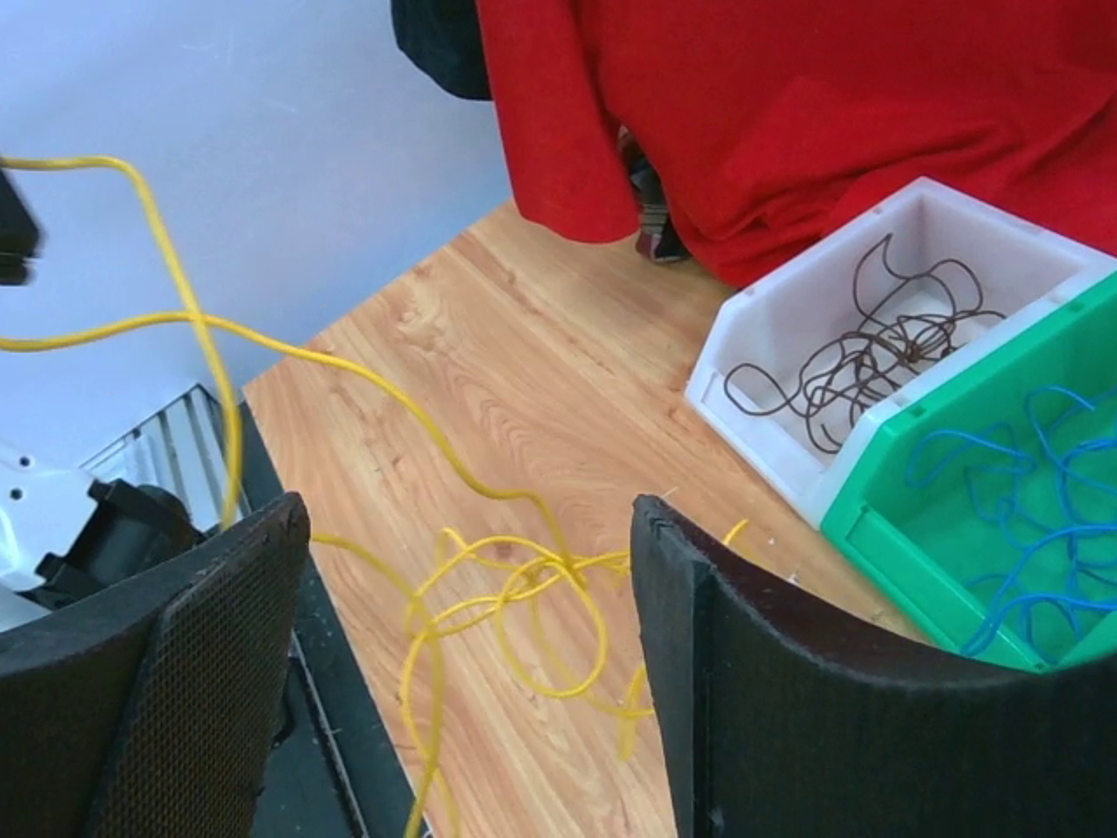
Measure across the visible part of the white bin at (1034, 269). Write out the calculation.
Real span: about 18.6 cm
Edge pixels: (733, 447), (1006, 213)
Span in pixels = sqrt((1006 - 733)^2 + (447 - 213)^2) = 360 px
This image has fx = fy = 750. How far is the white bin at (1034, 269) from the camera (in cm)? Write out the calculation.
Depth = focal length * real span / span in pixels = 750 * 18.6 / 360 = 38.8 cm
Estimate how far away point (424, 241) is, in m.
0.769
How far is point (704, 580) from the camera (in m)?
0.099
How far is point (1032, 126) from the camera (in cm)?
45.7
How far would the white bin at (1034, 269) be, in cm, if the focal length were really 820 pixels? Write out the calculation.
Depth = focal length * real span / span in pixels = 820 * 18.6 / 360 = 42.4 cm
